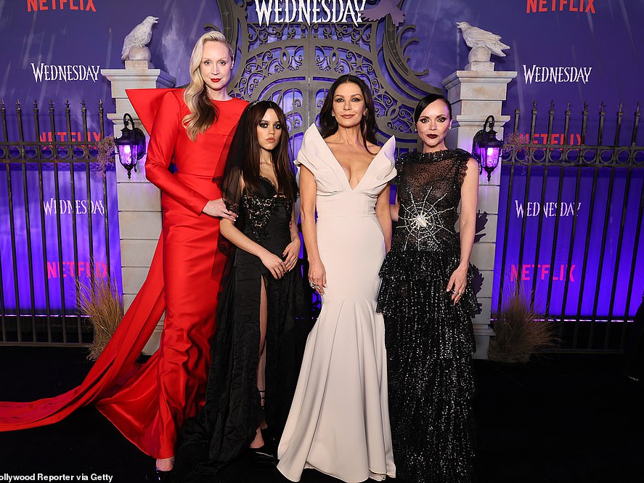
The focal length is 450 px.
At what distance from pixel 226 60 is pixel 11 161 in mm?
2508

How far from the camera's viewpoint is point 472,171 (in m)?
2.18

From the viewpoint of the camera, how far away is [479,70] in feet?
11.9

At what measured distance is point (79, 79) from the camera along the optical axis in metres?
4.37

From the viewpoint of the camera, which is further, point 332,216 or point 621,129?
point 621,129

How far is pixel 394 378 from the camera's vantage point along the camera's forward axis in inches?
88.7

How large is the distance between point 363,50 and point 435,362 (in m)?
2.84

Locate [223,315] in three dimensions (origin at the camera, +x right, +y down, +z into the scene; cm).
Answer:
(-52, 39, 237)

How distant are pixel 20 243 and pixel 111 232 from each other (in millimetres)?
993

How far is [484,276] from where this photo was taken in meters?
3.94

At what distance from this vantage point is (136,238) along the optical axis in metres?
3.79

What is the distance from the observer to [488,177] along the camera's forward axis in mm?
3697

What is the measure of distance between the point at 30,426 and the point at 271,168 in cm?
214

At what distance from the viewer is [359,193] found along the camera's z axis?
226cm

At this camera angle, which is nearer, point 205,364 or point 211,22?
point 205,364

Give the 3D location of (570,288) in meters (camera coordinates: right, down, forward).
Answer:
(2.60, 0.49, 4.77)

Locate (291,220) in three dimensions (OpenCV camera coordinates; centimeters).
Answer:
(-17, -12, 247)

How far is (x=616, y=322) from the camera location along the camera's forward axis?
14.9 feet

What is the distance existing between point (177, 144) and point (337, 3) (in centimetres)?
238

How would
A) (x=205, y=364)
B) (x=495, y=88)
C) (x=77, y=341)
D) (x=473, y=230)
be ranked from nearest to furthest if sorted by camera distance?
(x=473, y=230)
(x=205, y=364)
(x=495, y=88)
(x=77, y=341)

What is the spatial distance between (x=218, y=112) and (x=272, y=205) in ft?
2.19

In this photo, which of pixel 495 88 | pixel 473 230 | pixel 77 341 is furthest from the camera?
pixel 77 341
